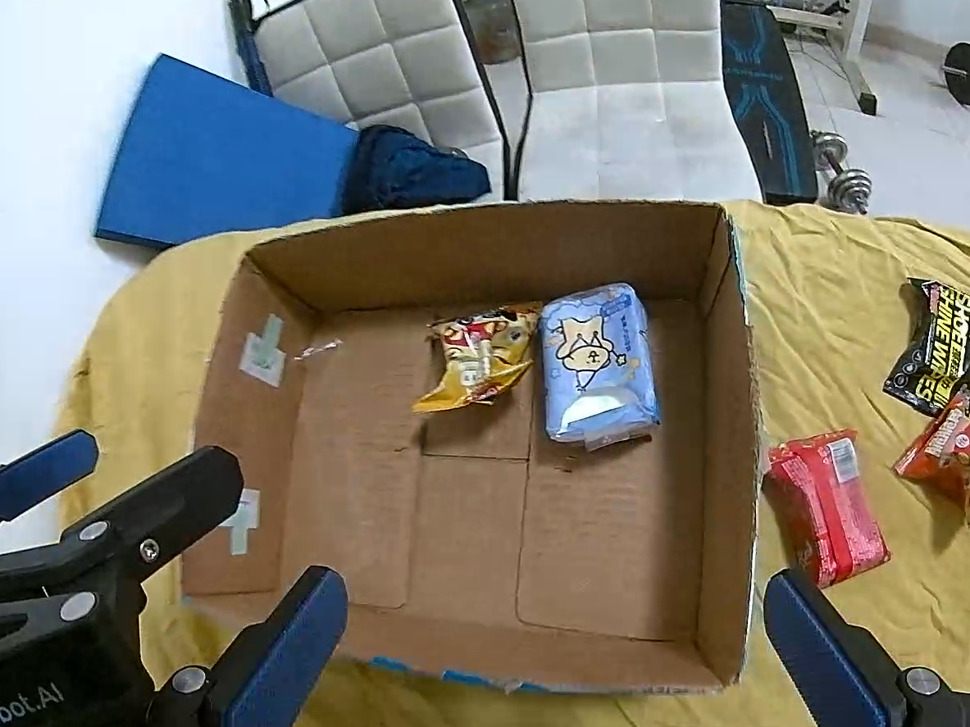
Query: If a push sent the light blue tissue pack at pixel (599, 363) sliding away from the black wipes pack at pixel (937, 347), which direction would it head from the camera's viewpoint, left or right? Answer in JSON.
Result: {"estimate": "left"}
Query: Reading the photo right to left like a line of Arabic text, do you come to the orange snack bag at pixel (960, 457) after or before the photo's centre? Answer in JSON.
Result: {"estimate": "before"}
Query: Were the photo printed and hung upside down on a wall, which of the black wipes pack at pixel (937, 347) or the red pack at pixel (829, 506) would be seen nearer the floor? Answer in JSON.
Result: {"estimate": "the black wipes pack"}
